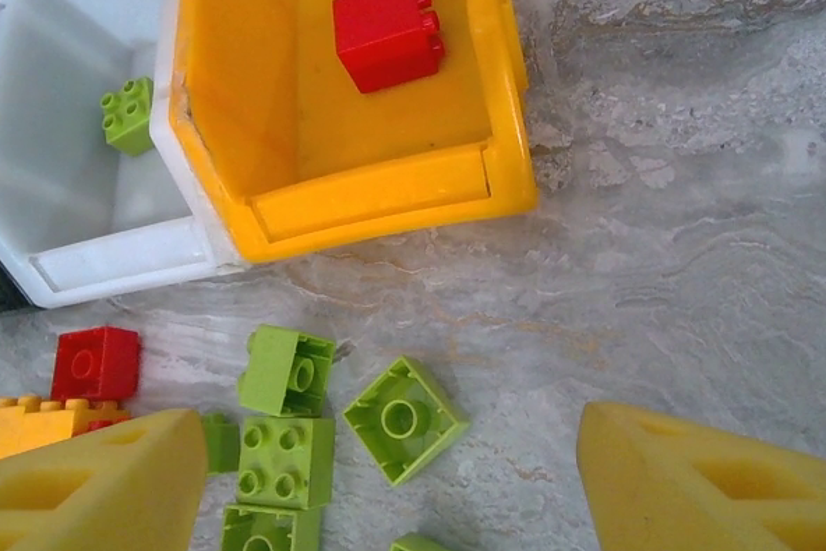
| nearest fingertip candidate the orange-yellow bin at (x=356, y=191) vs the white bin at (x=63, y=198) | the orange-yellow bin |
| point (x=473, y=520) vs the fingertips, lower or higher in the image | lower |
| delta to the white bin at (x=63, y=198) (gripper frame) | 0.166 m to the left, 0.034 m down and 0.189 m forward |
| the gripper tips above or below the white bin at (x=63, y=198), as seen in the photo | below |
